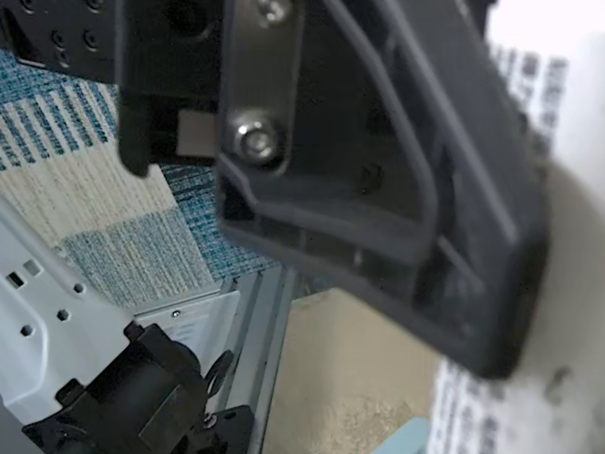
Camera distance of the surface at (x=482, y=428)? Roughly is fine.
Close to 0.06 m.
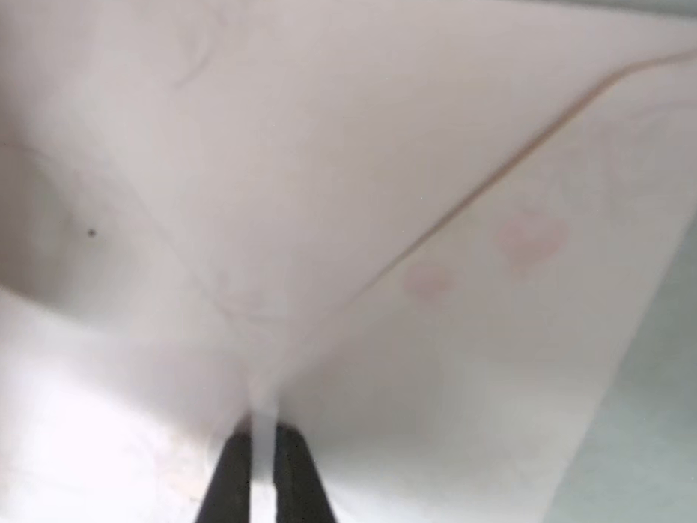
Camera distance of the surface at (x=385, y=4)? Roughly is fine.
Close to 0.06 m.
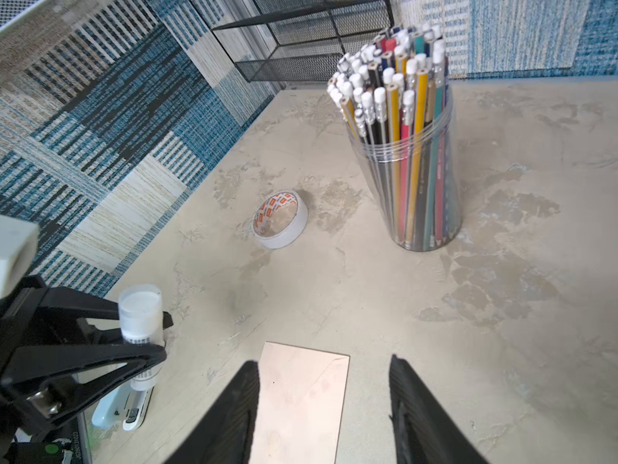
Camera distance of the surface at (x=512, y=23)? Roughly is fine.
Close to 0.33 m.
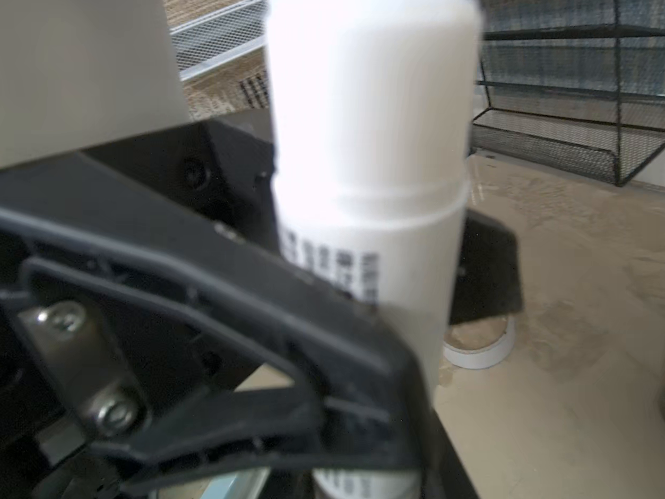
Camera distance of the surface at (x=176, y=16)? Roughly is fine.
Close to 0.52 m.
